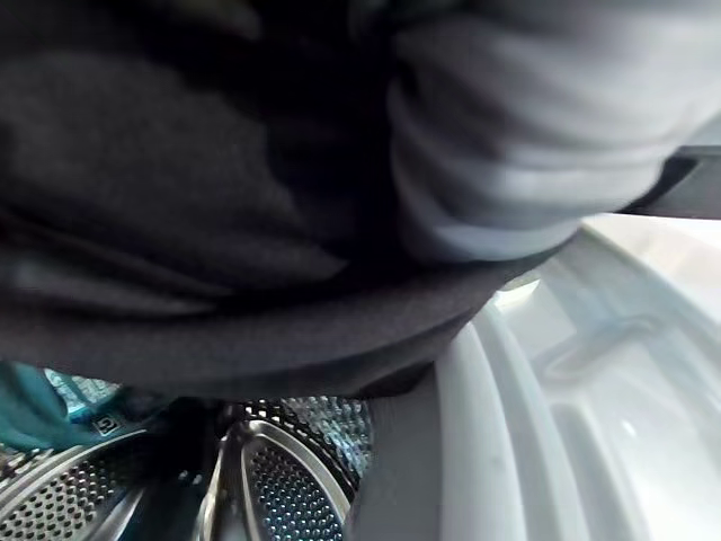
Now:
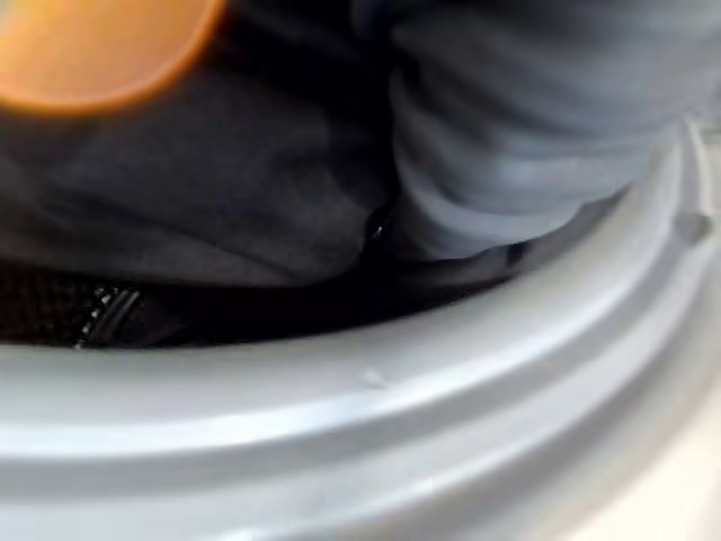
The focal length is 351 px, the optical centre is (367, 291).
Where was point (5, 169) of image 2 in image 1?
out of view
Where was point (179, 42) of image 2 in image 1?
out of view
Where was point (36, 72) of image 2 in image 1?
out of view
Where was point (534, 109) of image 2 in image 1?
on the gripper
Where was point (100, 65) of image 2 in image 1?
out of view
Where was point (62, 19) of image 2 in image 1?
out of view
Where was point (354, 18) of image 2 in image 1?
on the gripper
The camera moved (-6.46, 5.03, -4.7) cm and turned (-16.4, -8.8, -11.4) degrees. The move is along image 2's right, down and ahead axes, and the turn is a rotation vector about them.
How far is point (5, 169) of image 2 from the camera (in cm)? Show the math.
Same point in image 1: out of view, so can't triangulate
Depth by eye ≈ 6.7 cm
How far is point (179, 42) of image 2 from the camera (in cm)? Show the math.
Same point in image 1: out of view, so can't triangulate
Depth by eye ≈ 6.7 cm
